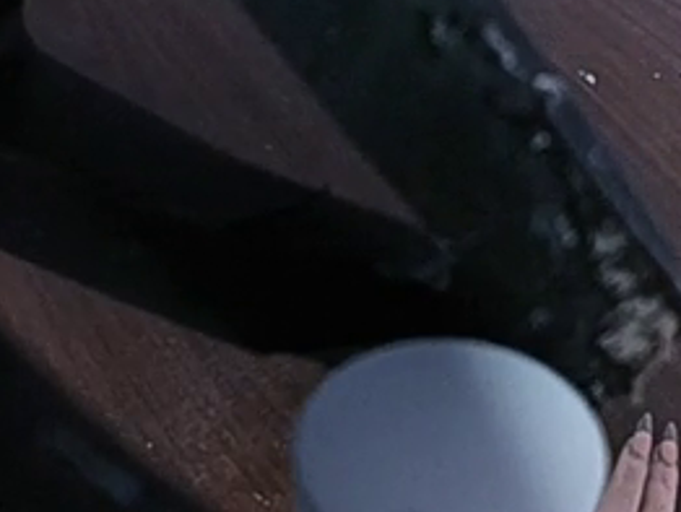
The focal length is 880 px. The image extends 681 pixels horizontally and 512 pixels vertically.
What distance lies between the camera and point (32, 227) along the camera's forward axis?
71 millimetres

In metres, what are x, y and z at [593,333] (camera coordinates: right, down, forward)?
(0.015, 0.005, 0.050)

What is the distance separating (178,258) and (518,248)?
0.028 m

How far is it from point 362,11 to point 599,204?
1.6cm

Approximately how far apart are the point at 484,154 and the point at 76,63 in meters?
0.517

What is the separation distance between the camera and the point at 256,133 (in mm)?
494

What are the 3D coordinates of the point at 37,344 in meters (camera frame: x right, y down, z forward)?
(-0.145, 0.043, 0.407)

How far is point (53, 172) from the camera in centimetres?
6.7

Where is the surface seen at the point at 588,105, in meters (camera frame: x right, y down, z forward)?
(0.151, -0.092, 0.519)

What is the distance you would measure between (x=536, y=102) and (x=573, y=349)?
0.052 feet

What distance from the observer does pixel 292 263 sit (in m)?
0.062

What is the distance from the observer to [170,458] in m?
0.378

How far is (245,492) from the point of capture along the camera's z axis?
1.214ft

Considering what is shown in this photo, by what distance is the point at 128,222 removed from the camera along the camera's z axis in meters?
0.066

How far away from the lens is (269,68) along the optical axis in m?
0.524

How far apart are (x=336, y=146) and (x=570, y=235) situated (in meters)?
0.447

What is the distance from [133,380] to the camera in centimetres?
39.9
